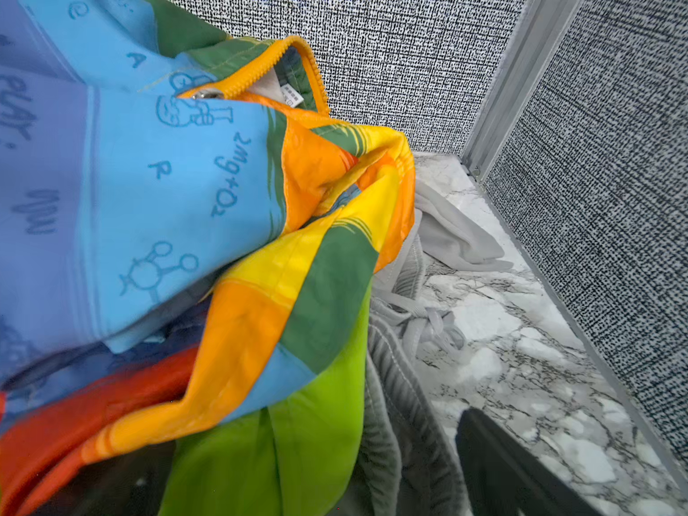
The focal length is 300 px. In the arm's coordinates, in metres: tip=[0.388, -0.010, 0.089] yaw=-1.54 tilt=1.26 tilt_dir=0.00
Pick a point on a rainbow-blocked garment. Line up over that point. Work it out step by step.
Rainbow-blocked garment: pixel (146, 238)
Spot straight below the gripper: (309, 445)
Gap right in the picture ≈ -0.049 m
Gap up in the picture ≈ 0.030 m
Picture right, in the arm's axes = (cos(yaw), sin(yaw)) = (cos(-1.54), sin(-1.54)) = (0.031, -1.000)
Picture up, in the arm's axes = (-sin(yaw), cos(yaw)) = (1.000, 0.031)
Move = gap right × picture right + gap up × picture up = -0.049 × (0.031, -1.000) + 0.030 × (1.000, 0.031) = (0.028, 0.050) m
Target = tip + move = (0.388, -0.010) + (0.028, 0.050) = (0.416, 0.040) m
Length of the move = √(0.028² + 0.050²) = 0.057 m
Lined up already (within 0.02 m)? 0.057 ≥ 0.02, so no
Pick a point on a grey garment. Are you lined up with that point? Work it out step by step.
Grey garment: pixel (455, 240)
Spot straight below the gripper: (309, 445)
Gap right in the picture ≈ 0.136 m
Gap up in the picture ≈ 0.170 m
Picture right, in the arm's axes = (cos(yaw), sin(yaw)) = (cos(-1.54), sin(-1.54)) = (0.031, -1.000)
Picture up, in the arm's axes = (-sin(yaw), cos(yaw)) = (1.000, 0.031)
Move = gap right × picture right + gap up × picture up = 0.136 × (0.031, -1.000) + 0.170 × (1.000, 0.031) = (0.174, -0.131) m
Target = tip + move = (0.388, -0.010) + (0.174, -0.131) = (0.562, -0.141) m
Length of the move = √(0.174² + (-0.131)²) = 0.218 m
Lined up (within 0.02 m)? 0.218 ≥ 0.02, so no
